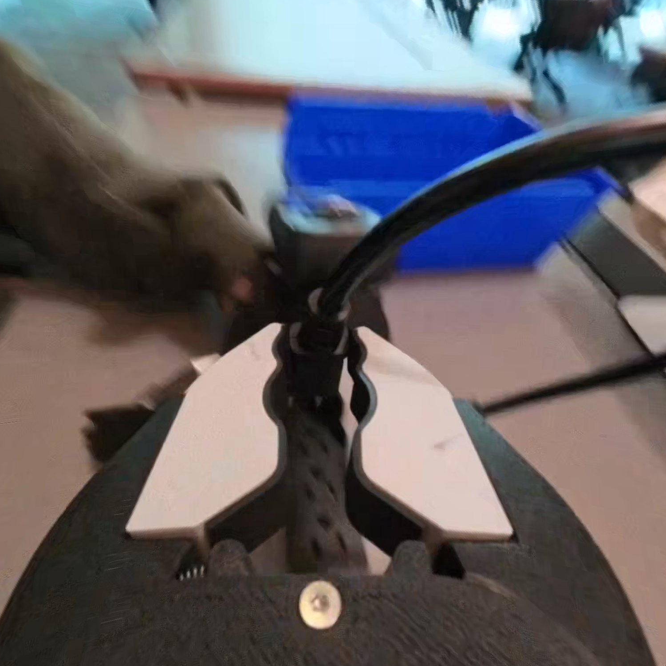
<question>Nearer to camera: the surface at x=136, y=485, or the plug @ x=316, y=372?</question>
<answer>the surface at x=136, y=485</answer>
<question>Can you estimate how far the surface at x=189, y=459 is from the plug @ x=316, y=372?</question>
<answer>6.7 cm</answer>
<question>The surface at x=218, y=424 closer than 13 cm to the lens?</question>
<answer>yep</answer>
